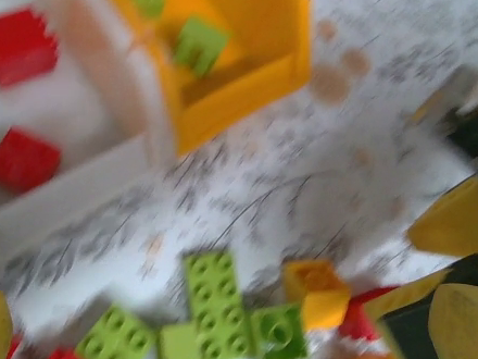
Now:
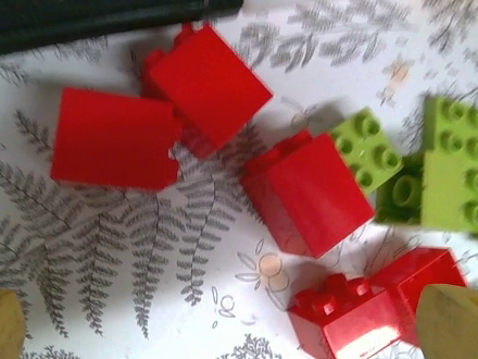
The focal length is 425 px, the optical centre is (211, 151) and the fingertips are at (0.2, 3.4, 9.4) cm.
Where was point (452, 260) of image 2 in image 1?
out of view
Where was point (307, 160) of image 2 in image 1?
out of view
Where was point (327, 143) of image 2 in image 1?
[72, 358]
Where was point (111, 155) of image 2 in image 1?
out of view
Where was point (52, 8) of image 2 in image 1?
out of view
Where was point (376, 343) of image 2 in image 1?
out of view
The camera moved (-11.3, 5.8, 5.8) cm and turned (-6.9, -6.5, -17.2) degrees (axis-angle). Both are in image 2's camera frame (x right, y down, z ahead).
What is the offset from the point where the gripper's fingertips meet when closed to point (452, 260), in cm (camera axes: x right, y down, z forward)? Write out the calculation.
Match in image 1: out of view, so can't triangulate
Depth ≈ 17.9 cm
Right of the camera = (x − centre x) × depth / focal length = (452 − 211) × 17.9 / 425 = 10.2 cm
Down from the camera = (y − centre y) × depth / focal length = (260 − 151) × 17.9 / 425 = 4.6 cm
From the fingertips = (right, down, depth) − fingertips = (10.2, 4.6, 17.9) − (0.2, 3.4, 9.4) = (10.0, 1.2, 8.5) cm
Between the fingers? no
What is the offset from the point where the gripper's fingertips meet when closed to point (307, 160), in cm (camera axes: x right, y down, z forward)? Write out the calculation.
Match in image 1: out of view, so can't triangulate
Depth ≈ 16.2 cm
Right of the camera = (x − centre x) × depth / focal length = (307 − 211) × 16.2 / 425 = 3.7 cm
Down from the camera = (y − centre y) × depth / focal length = (160 − 151) × 16.2 / 425 = 0.3 cm
From the fingertips = (right, down, depth) − fingertips = (3.7, 0.3, 16.2) − (0.2, 3.4, 9.4) = (3.5, -3.1, 6.8) cm
Between the fingers? no
